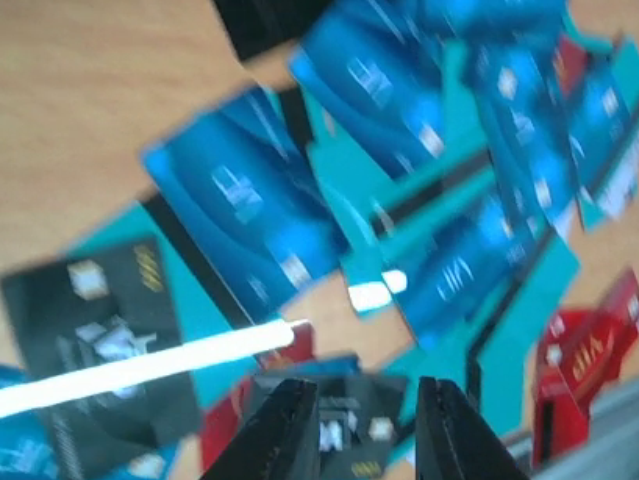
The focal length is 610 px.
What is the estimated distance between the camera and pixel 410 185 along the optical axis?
278 millimetres

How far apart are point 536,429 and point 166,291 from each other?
246mm

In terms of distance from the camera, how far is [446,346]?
31.1 centimetres

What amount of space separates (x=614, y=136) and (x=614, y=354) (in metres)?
0.14

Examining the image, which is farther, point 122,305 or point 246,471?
point 122,305

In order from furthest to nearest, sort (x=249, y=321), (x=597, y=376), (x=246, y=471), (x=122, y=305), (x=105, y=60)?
(x=597, y=376)
(x=249, y=321)
(x=122, y=305)
(x=105, y=60)
(x=246, y=471)

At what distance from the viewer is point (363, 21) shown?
24.9cm

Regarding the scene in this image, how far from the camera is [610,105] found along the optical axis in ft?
1.09

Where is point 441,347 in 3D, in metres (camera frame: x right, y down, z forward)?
(0.062, 0.054, 0.310)

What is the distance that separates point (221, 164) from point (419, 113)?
0.310 feet

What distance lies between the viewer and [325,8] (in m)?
0.24

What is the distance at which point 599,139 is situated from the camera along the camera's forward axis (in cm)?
33.2

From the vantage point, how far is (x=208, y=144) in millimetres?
231

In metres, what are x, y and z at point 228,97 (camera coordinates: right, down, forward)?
(-0.034, -0.054, 0.231)

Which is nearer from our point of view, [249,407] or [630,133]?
[249,407]

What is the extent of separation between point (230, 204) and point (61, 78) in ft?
0.24

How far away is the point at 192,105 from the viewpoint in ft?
0.74

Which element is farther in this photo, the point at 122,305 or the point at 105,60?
the point at 122,305

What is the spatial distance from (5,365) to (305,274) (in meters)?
0.11

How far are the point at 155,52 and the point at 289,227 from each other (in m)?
0.09

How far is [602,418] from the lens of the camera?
401mm

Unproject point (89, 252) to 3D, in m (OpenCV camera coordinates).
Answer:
(-0.080, 0.004, 0.220)

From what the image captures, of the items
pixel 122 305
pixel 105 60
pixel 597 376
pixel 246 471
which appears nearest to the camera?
pixel 246 471
